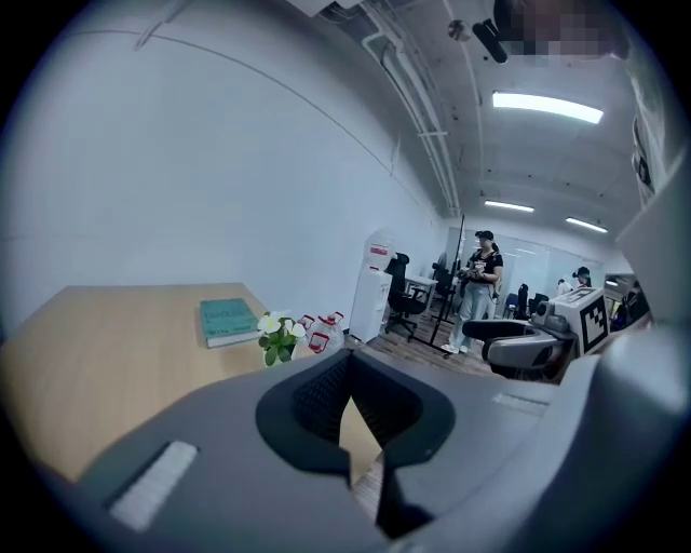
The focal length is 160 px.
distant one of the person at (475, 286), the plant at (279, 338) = person
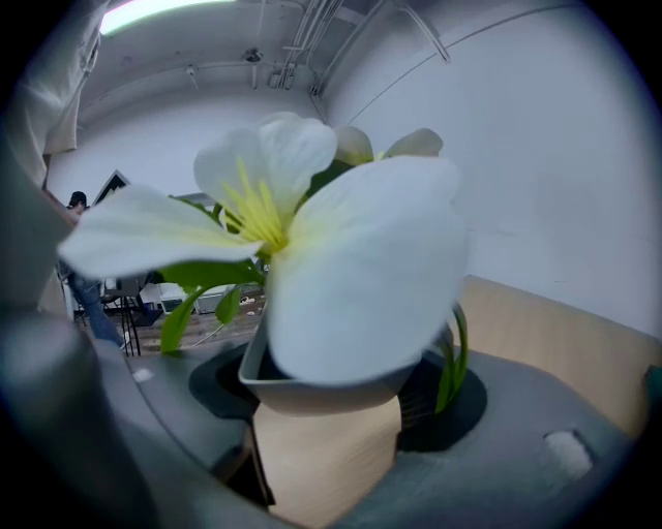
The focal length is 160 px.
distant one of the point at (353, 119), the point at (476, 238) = point at (353, 119)
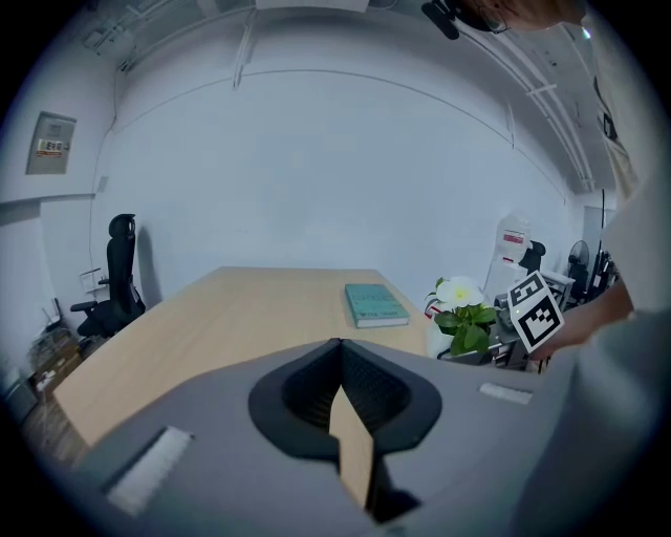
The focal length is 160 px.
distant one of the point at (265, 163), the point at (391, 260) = point at (391, 260)
